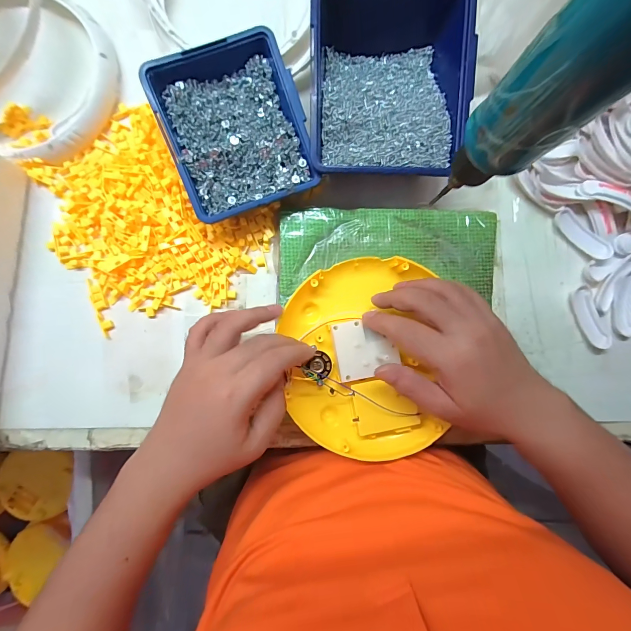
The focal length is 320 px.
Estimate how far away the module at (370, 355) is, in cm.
28.6
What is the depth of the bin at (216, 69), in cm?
29.8
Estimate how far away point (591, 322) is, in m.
0.340
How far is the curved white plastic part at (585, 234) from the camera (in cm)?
34.4
